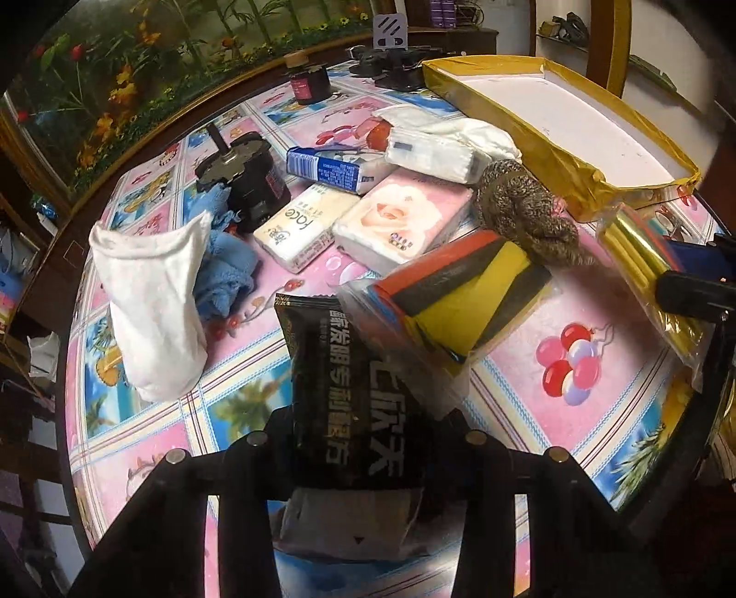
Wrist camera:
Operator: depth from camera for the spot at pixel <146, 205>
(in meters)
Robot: 0.299
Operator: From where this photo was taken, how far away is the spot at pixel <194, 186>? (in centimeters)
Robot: 28.3
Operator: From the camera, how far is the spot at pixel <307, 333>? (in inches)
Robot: 4.2
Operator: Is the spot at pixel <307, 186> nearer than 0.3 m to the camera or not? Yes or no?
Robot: Yes.
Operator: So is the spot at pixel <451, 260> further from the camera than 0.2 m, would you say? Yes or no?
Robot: No.
